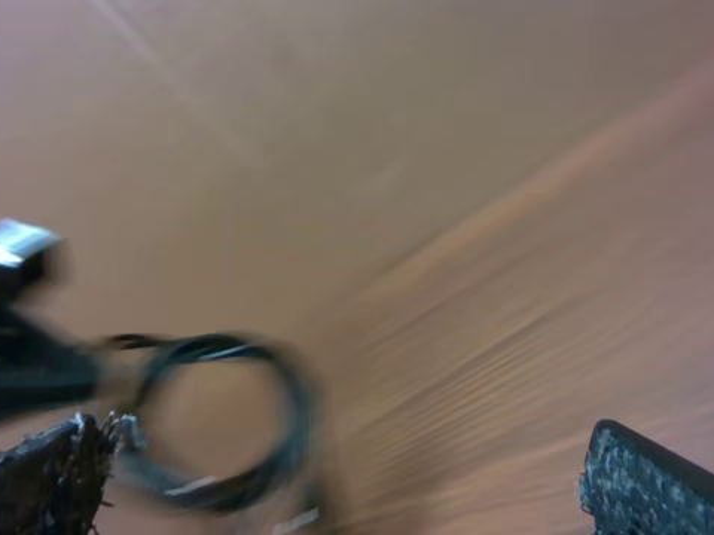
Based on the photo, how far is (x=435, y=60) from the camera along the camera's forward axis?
0.541m

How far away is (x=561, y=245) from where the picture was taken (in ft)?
1.426

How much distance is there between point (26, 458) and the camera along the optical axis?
0.071 meters

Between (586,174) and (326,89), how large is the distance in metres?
0.310

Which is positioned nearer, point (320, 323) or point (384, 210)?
point (384, 210)

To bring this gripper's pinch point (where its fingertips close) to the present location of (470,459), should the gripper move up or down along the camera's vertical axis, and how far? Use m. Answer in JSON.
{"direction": "down", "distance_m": 0.097}

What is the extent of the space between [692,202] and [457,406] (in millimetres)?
234

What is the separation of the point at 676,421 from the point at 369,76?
46.2 centimetres

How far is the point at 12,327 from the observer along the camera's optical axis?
262mm

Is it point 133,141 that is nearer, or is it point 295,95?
point 295,95

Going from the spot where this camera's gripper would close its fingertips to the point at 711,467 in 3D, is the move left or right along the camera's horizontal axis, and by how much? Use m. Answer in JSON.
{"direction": "right", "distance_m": 0.167}

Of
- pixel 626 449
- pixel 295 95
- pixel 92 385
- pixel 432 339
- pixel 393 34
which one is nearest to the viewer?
pixel 626 449

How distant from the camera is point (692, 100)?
45.9 centimetres

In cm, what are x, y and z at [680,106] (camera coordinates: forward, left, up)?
(46.5, -31.4, 15.7)

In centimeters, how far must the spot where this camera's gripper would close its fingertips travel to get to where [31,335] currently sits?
24.6

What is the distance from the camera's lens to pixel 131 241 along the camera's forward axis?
75.4cm

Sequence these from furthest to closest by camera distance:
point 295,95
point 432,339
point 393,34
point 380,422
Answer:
point 295,95 → point 393,34 → point 432,339 → point 380,422

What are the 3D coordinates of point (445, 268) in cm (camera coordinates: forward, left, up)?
(56.2, -10.3, -0.1)

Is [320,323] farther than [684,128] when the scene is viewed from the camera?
Yes

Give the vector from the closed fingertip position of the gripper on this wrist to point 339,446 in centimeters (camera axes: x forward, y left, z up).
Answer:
(35.1, 1.5, -13.1)

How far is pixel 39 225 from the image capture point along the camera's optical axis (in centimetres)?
77.0

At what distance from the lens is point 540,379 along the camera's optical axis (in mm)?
337

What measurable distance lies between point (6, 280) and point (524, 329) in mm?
363

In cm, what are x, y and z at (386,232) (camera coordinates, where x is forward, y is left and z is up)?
(66.6, -4.0, 4.8)

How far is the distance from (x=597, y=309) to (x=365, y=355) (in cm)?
26.2

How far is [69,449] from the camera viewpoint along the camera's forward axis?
0.263 ft

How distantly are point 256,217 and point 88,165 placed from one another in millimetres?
258
